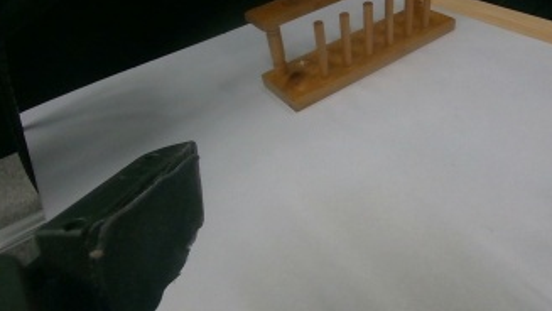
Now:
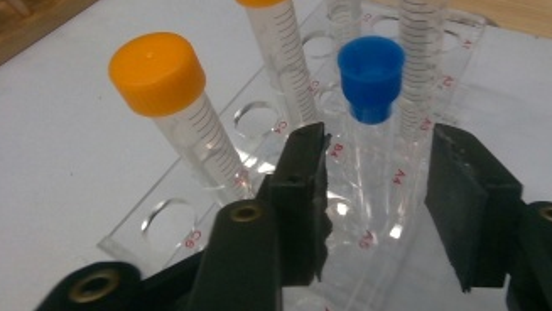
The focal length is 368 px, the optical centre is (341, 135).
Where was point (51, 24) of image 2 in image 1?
[400, 53]
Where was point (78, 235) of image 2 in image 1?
[474, 207]
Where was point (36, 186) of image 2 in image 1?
[426, 164]
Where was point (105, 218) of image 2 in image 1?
[492, 201]
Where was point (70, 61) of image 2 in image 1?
[420, 82]
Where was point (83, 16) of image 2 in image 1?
[419, 52]
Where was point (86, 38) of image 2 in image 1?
[427, 68]
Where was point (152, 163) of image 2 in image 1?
[519, 171]
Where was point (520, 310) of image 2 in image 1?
on the gripper
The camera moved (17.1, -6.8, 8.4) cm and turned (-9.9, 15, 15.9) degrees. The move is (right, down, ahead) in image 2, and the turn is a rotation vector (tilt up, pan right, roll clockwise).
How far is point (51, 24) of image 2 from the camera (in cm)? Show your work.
In image 1: (400, 53)
Lens distortion: small
With the camera's turn undone = (400, 53) rotated by (9.9, -15, -15.9) degrees = (269, -17)
Parallax in x = 269 - 51 = 218 px
Pixels from centre = 269 - 341 = -72 px
Depth = (focal length * move right - pixels from centre * move ahead) / parallax = (368 * 17.1 - (-72) * 8.4) / 218 = (6292.8 - (-604.8)) / 218 = 6897.6 / 218 = 31.6 cm
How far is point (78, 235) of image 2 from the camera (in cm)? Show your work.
In image 1: (474, 207)
Lens distortion: small
With the camera's turn undone = (474, 207) rotated by (9.9, -15, -15.9) degrees = (377, 117)
Parallax in x = 377 - 78 = 299 px
Pixels from centre = 377 - 341 = 36 px
Depth = (focal length * move right - pixels from centre * move ahead) / parallax = (368 * 17.1 - 36 * 8.4) / 299 = (6292.8 - 302.4) / 299 = 5990.4 / 299 = 20.0 cm
